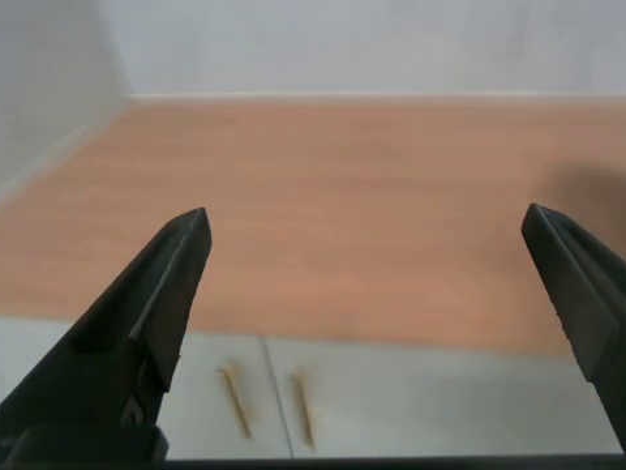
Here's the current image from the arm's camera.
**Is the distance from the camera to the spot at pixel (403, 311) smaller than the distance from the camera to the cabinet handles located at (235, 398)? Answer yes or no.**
yes

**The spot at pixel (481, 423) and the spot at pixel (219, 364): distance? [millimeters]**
Around 316 mm, point to point.

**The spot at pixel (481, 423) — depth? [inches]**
19.2 in, roughly.

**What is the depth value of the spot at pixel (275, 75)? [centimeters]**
About 85.1 cm.

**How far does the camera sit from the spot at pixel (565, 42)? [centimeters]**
Close to 73.4 cm.

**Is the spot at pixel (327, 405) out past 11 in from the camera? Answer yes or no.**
yes

